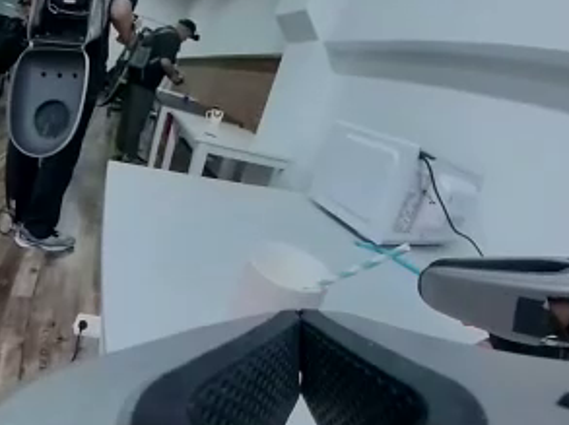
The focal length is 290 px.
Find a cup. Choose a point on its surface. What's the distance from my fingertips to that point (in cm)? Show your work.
Where the fingertips would meet: pixel (315, 305), depth ≈ 11.0 cm
Cup: pixel (284, 276), depth ≈ 24.8 cm
Ahead = object depth − fingertip depth = 24.8 − 11.0 = 13.8 cm
Right of the fingertips ≈ -1.7 cm
Down from the fingertips ≈ 4.0 cm
Total distance = √(ahead² + right² + down²) = √(13.8² + (-1.7)² + 4.0²) = 14.5 cm
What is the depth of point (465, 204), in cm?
76.4
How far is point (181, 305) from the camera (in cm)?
28.0
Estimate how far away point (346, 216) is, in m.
0.720
